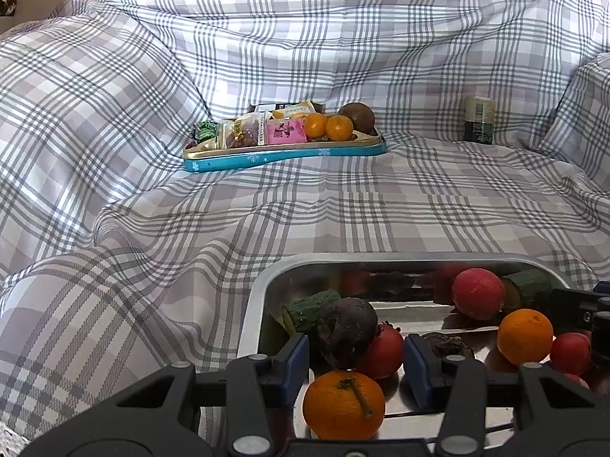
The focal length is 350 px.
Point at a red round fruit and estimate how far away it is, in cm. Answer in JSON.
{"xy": [477, 289], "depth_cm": 25.0}
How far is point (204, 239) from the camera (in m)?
0.310
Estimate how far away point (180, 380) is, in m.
0.080
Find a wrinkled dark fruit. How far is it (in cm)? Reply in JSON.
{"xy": [346, 325], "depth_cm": 17.9}
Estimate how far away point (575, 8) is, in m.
0.471
